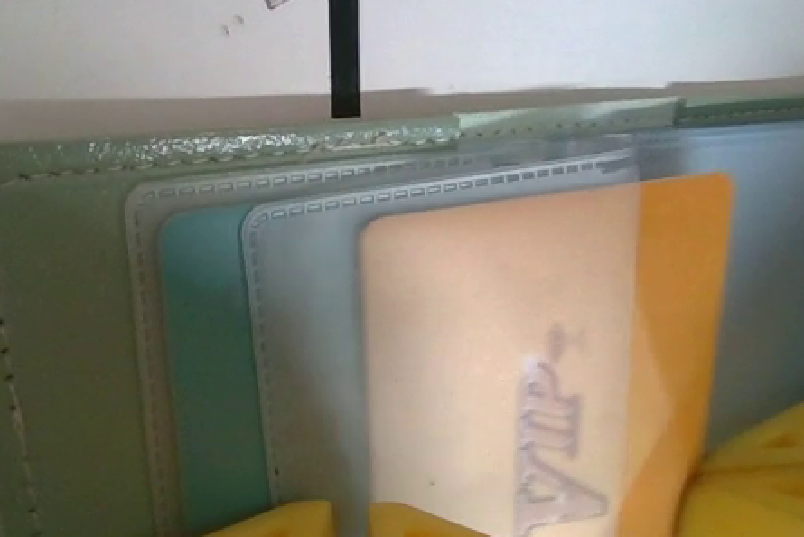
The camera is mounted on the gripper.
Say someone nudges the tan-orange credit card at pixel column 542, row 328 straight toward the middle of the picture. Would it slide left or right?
left
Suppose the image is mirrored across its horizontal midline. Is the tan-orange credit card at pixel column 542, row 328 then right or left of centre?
right
